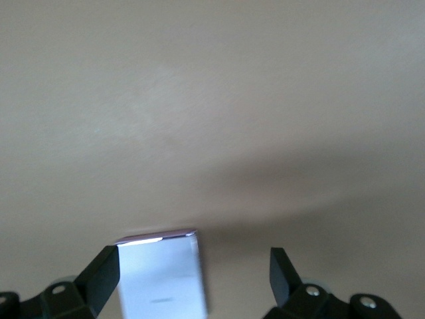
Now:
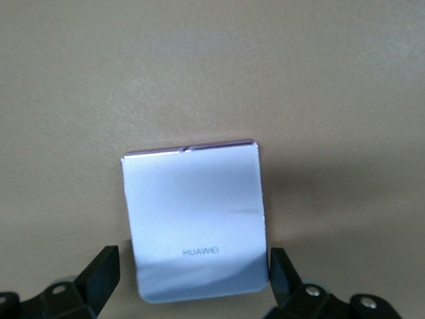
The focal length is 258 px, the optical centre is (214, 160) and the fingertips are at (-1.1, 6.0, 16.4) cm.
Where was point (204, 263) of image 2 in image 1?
[164, 308]
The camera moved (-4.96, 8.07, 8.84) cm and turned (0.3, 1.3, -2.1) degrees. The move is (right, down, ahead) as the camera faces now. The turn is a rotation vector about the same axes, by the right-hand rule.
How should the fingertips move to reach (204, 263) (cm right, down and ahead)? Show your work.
Same point in image 1: (164, 308)
Lens distortion: small
Without the rotation = (164, 308) rotated by (-0.3, -1.3, 2.1) degrees = (152, 308)
Parallax in x = 152 − 204 = -52 px
Pixels from centre = 152 − 214 = -62 px
Depth = (focal length × move right − pixels from centre × move ahead) / parallax = (258 × (-4.96) − (-62) × 8.84) / (-52) = (-1279.68 − (-548.08)) / (-52) = -731.6 / (-52) = 14.1 cm
Right of the camera = (x − centre x) × depth / focal length = (204 − 214) × 14.1 / 258 = -0.5 cm
Down from the camera = (y − centre y) × depth / focal length = (263 − 160) × 14.1 / 258 = 5.6 cm
Offset = (right, down, depth) − fingertips = (-0.5, 5.6, 14.1) − (-1.1, 6.0, 16.4) = (0.6, -0.4, -2.3) cm
Between the fingers? yes
